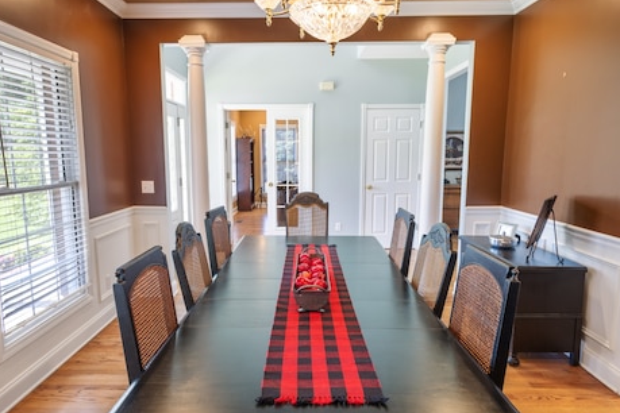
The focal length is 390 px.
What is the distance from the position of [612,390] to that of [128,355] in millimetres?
2698

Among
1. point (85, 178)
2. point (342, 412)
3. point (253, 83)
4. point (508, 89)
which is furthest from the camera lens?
point (253, 83)

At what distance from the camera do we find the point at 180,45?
3.36 metres

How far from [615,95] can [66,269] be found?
359 cm

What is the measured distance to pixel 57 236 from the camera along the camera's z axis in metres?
2.45

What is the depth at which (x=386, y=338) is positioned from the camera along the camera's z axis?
4.70 feet

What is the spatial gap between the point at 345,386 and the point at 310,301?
0.50 metres

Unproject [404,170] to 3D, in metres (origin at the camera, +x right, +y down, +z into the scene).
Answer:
(1.33, -0.51, 5.55)

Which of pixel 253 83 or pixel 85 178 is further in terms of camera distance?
pixel 253 83

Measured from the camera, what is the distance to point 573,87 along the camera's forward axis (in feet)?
8.64

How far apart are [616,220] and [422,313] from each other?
149 cm

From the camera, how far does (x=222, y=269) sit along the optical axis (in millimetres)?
2195

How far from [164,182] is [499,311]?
3018mm

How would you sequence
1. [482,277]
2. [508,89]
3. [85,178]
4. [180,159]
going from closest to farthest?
[482,277], [85,178], [508,89], [180,159]

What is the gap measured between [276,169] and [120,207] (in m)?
2.81

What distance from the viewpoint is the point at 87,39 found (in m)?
2.79

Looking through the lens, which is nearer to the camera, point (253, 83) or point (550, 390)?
point (550, 390)

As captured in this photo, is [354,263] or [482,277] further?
[354,263]

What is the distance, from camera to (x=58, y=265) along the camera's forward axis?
247 centimetres

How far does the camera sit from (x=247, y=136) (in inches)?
354

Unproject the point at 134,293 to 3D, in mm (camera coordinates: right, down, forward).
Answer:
(-600, 296, 1289)

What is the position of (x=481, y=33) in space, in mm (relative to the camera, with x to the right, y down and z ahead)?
(1473, -1500, 3385)

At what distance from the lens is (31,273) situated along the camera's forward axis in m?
2.22
